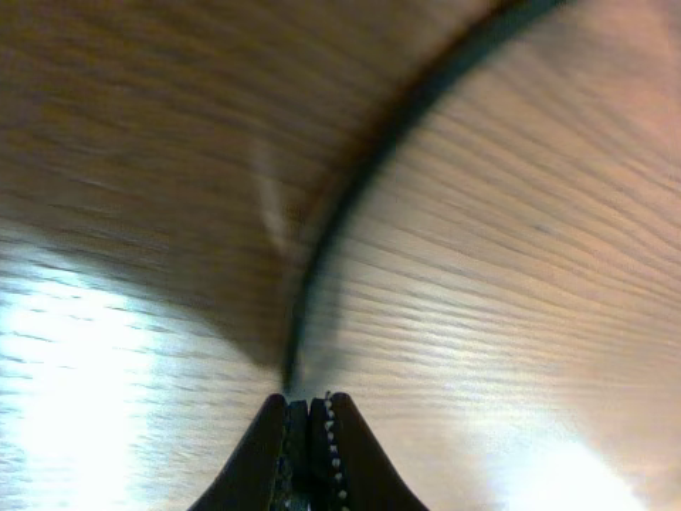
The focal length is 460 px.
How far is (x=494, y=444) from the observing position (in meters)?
0.20

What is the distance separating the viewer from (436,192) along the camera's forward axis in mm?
91

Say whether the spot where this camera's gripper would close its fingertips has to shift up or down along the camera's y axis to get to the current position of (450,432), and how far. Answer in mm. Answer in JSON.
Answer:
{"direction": "down", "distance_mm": 31}

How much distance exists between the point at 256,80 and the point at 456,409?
0.14 meters

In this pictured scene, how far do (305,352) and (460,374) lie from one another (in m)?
0.06

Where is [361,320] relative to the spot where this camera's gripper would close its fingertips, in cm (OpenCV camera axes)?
(1.2, -1.9, 1.1)

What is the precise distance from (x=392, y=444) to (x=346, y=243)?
0.318 ft

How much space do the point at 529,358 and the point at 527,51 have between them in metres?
0.11

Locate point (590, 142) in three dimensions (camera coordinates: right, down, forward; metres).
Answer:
(0.053, -0.024, 0.102)

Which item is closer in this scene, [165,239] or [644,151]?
[165,239]

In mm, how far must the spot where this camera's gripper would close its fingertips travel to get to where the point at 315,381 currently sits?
19

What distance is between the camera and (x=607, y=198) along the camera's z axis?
118 mm

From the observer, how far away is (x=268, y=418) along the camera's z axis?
0.08 metres

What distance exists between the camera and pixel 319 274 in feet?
0.30

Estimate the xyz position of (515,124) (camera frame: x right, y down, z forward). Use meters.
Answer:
(0.033, -0.025, 0.089)

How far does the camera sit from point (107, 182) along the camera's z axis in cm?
6.2

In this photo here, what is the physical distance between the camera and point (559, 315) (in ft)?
0.49

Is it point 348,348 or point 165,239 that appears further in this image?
point 348,348

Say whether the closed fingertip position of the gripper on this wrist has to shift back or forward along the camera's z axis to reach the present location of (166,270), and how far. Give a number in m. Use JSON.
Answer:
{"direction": "back", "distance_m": 0.020}

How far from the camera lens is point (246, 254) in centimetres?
8.0

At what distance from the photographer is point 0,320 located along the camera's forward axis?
0.07m

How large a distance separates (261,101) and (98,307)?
43mm

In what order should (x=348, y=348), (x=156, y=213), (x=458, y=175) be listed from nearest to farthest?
(x=156, y=213) → (x=458, y=175) → (x=348, y=348)

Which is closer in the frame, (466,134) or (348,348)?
(466,134)

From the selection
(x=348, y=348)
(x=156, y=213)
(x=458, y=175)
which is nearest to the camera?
(x=156, y=213)

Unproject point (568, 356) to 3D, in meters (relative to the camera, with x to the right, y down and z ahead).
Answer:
(0.083, 0.037, 0.173)

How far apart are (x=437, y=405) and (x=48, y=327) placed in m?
0.12
